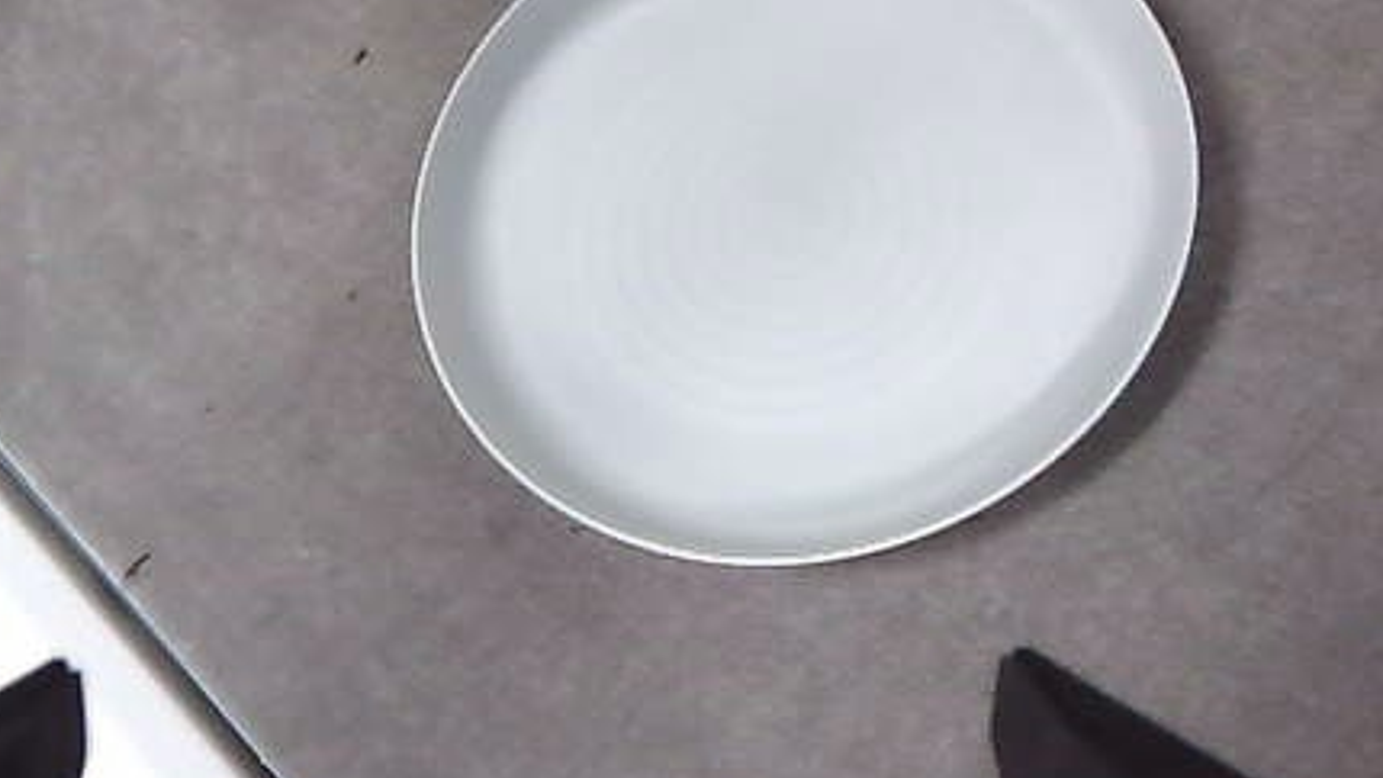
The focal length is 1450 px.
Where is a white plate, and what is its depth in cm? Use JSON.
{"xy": [805, 197], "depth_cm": 35.8}
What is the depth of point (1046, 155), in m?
0.341
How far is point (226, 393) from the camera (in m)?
0.398
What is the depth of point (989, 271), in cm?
33.6
